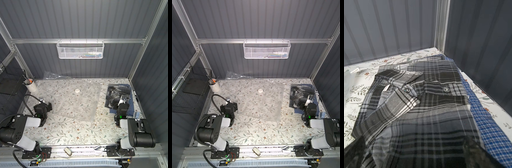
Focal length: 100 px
Tell me how far the end effector's fingertips are from the plaid shirt at (415, 93). Measure in millimetres. 132mm.
